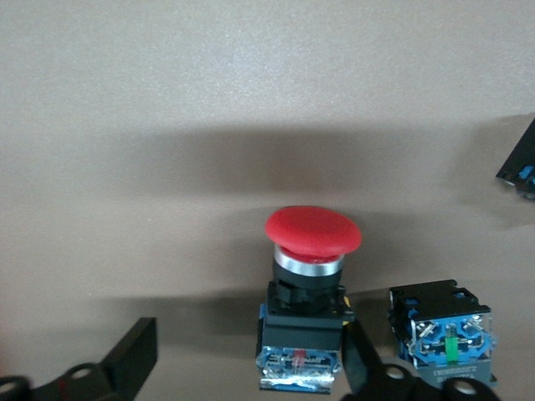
Input: sideways and vertical correction to aim the gripper at the red button at (313,234)?
Output: Aligning the claw with the red button at (313,234) in the tool frame takes 2.7 centimetres to the right and 5.4 centimetres up.
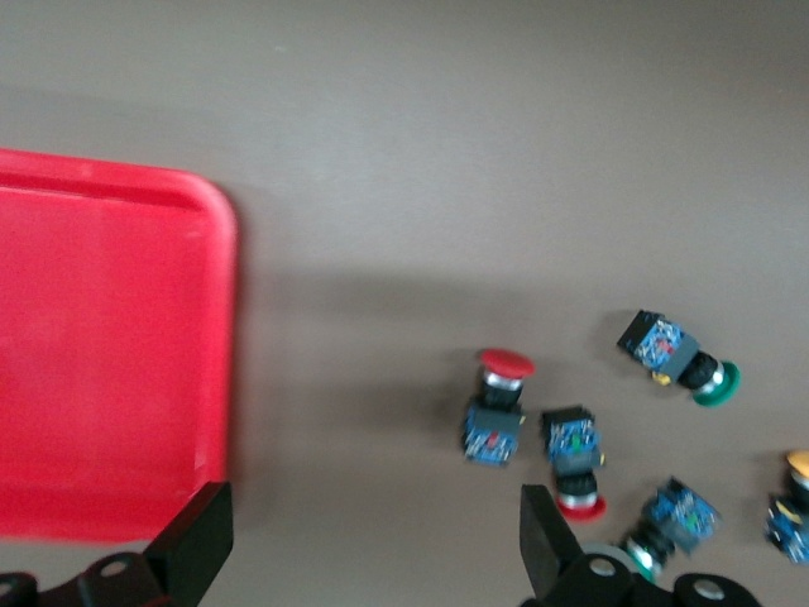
Input: sideways and vertical correction to aim the gripper at the red tray at (119,252)?
Output: Aligning the claw with the red tray at (119,252) in the tool frame takes 19.3 centimetres to the left and 8.6 centimetres up.
